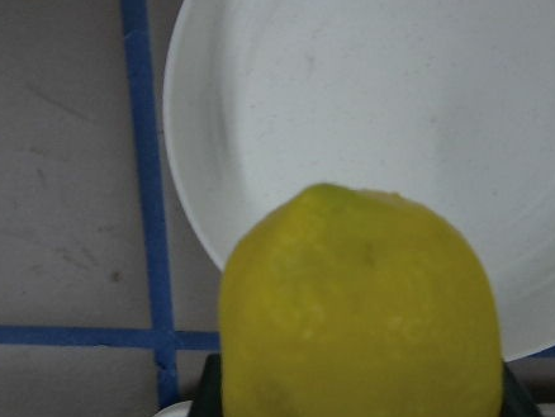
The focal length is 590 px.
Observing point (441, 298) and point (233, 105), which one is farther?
point (233, 105)

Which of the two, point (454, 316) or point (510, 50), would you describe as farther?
point (510, 50)

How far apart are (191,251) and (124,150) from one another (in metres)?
0.052

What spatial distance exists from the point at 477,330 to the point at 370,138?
0.393ft

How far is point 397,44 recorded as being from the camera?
217mm

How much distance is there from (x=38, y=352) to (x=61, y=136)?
0.106m

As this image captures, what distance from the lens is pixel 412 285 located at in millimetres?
116

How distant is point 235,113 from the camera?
0.229 meters

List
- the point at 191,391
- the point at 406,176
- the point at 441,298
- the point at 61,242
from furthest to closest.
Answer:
1. the point at 191,391
2. the point at 61,242
3. the point at 406,176
4. the point at 441,298

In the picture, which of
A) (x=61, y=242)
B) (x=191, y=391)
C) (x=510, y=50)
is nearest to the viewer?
(x=510, y=50)

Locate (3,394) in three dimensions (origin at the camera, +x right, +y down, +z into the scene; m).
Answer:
(-0.131, 0.089, 0.295)

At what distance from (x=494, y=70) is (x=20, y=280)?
0.724 feet

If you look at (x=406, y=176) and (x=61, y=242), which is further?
(x=61, y=242)

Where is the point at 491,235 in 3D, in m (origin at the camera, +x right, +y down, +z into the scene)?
(0.088, 0.011, 0.241)

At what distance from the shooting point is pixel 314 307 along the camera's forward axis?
0.115 m

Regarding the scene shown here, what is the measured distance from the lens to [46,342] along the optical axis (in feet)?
0.925

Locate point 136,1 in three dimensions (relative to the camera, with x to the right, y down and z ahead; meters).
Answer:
(-0.054, -0.079, 0.224)

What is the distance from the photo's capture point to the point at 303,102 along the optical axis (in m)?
0.228

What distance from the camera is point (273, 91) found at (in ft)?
0.744

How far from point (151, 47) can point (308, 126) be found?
6.9 centimetres

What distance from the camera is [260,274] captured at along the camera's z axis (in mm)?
122

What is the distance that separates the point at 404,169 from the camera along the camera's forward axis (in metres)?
0.234
